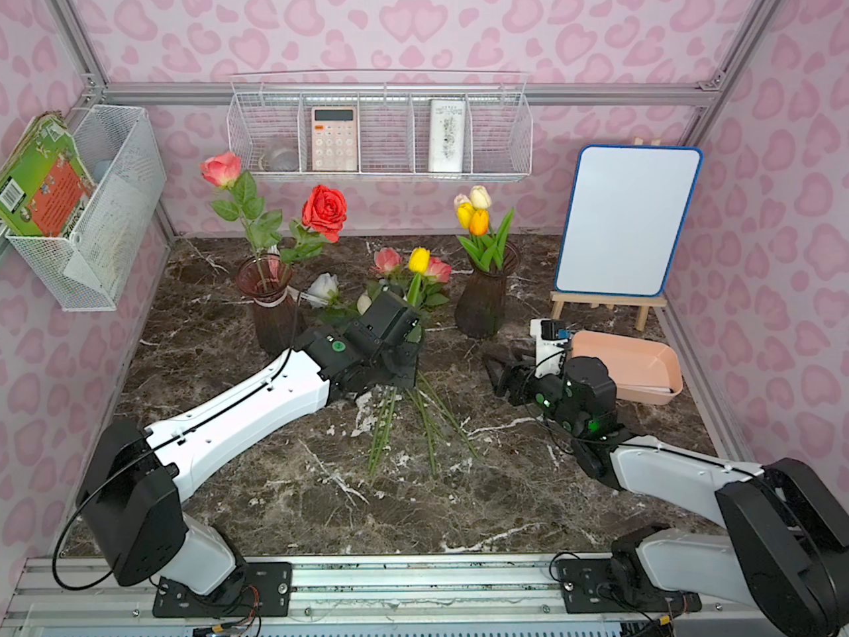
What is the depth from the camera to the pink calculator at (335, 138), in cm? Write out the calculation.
True size ≈ 12.7 cm
Edges: (335, 104), (335, 171)
Apparent size = 171 - 104 = 67 px
Focal length ≈ 500 px
Depth = focal length · true size / apparent size = 500 · 12.7 / 67 = 94.8 cm
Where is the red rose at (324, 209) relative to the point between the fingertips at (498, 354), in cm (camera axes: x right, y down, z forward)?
-29.2, -23.9, -14.3
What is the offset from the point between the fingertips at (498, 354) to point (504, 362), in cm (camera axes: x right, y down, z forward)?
-1.0, -0.1, -8.3
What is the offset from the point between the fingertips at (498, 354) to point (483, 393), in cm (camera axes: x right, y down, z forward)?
-1.0, 8.8, 7.6
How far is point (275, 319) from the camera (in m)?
0.940
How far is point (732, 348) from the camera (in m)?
0.982
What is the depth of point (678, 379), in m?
0.927
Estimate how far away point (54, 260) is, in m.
0.772
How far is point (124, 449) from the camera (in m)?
0.428
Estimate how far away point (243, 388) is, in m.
0.503
